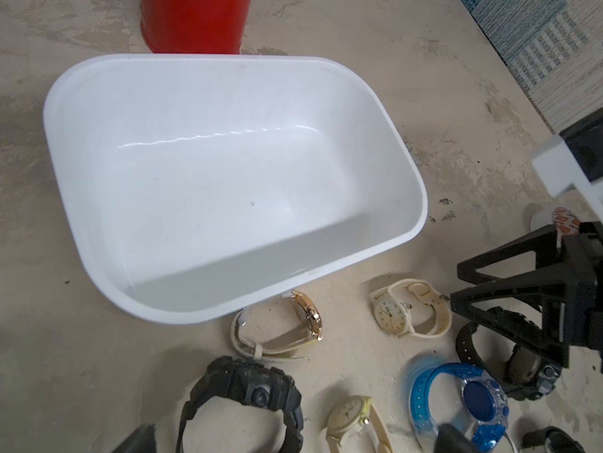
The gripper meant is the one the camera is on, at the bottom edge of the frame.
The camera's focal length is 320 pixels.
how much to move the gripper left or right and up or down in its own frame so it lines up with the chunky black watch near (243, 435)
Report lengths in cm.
left: 3.5 cm, down: 9.7 cm
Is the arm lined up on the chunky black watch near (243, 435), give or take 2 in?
no
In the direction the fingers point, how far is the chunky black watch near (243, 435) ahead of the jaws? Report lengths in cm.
~7.0 cm
